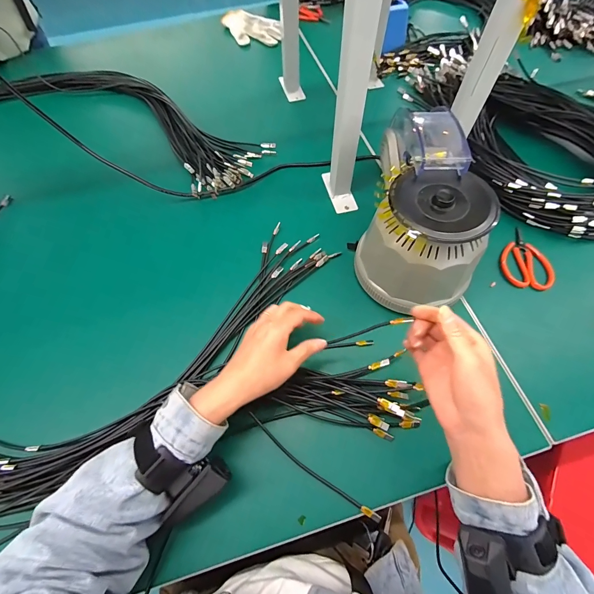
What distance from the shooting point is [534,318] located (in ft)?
1.474

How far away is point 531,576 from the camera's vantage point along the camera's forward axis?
255mm

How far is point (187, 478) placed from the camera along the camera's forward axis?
30.6 centimetres

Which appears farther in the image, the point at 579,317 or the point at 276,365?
the point at 579,317

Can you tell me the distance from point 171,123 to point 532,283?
2.391 ft

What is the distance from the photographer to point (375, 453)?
1.292ft

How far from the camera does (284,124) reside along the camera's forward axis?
660mm

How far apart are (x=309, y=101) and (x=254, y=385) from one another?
2.130 ft

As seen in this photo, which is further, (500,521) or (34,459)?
(34,459)

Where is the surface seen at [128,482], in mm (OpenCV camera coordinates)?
(-152, 168, 277)

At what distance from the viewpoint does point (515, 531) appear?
257 millimetres

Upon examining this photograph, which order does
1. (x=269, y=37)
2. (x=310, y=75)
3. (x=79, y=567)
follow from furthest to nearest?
(x=269, y=37), (x=310, y=75), (x=79, y=567)

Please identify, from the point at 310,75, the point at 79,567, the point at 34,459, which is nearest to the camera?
the point at 79,567

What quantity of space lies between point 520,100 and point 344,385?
0.646 metres

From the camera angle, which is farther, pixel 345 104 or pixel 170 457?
pixel 345 104

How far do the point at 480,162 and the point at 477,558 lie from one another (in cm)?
54.0

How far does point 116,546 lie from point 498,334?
1.725 ft

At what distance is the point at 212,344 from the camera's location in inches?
16.83

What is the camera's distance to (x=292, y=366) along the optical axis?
33.3 centimetres

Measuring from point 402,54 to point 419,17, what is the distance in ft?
0.952

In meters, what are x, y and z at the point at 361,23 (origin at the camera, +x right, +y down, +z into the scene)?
(0.067, -0.286, 0.320)

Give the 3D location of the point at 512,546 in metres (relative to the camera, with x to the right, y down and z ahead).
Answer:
(0.183, 0.212, 0.261)

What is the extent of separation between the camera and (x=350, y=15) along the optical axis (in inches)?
12.57
